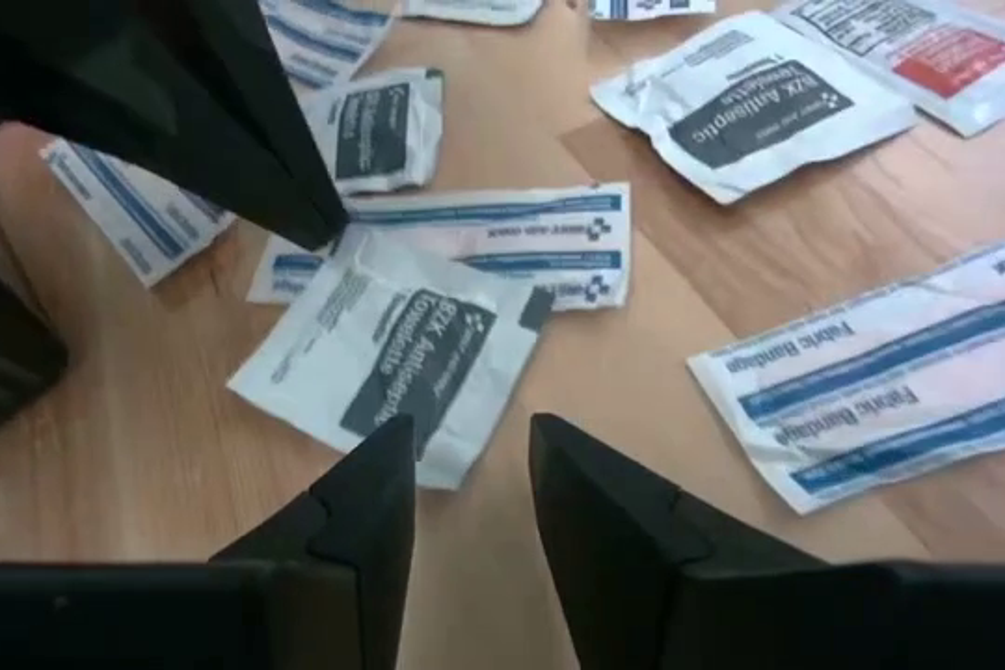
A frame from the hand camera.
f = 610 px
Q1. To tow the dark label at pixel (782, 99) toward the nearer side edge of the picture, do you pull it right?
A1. Yes.

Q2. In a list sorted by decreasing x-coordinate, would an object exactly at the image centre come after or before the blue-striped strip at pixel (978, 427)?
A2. After.

